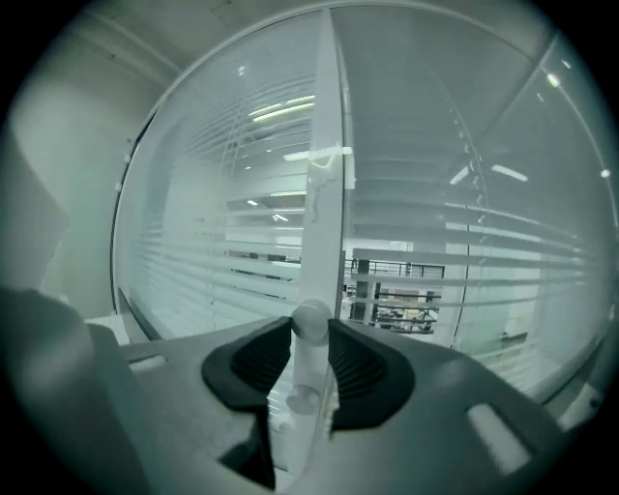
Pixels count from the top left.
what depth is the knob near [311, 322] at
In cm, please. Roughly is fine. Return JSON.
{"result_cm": 11}
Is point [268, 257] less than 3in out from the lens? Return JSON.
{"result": false}
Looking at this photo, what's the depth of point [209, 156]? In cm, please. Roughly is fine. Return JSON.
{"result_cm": 22}
